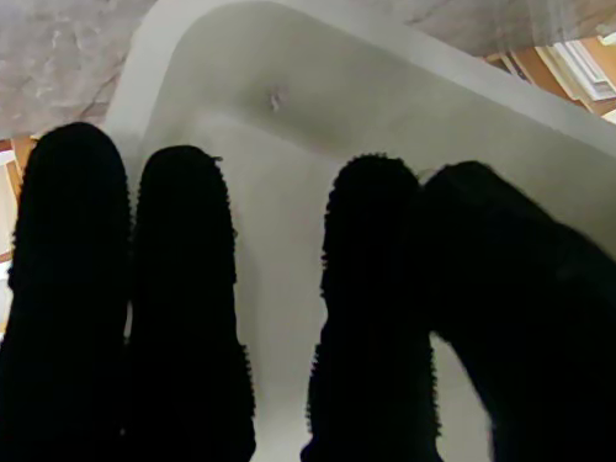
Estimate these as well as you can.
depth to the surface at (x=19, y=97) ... 510 mm
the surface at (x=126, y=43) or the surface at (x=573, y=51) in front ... the surface at (x=126, y=43)
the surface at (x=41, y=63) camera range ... 469 mm
